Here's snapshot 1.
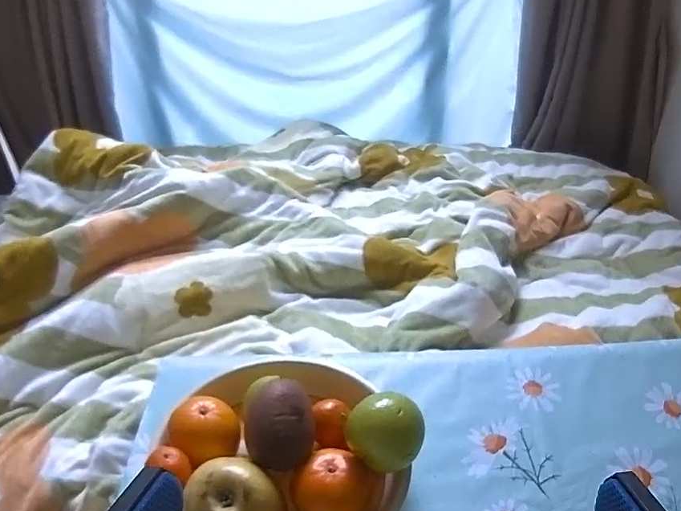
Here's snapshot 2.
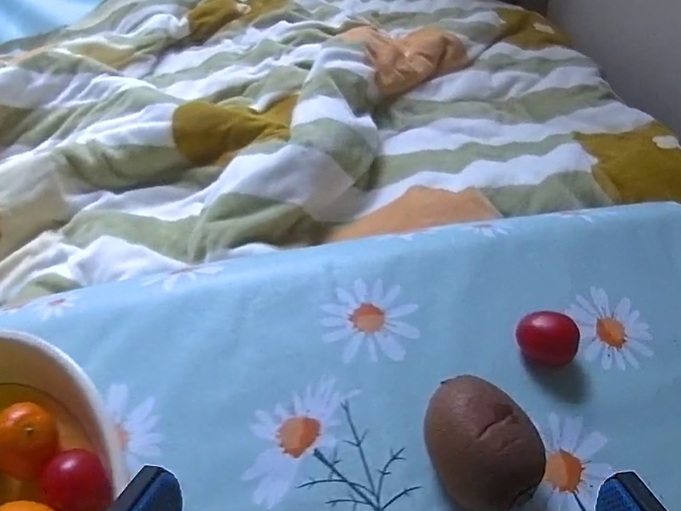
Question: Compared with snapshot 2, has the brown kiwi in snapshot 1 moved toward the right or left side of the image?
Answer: Left.

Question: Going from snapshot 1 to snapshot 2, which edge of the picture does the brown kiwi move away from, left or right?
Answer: Left.

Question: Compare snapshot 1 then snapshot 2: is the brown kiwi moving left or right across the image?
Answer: Right.

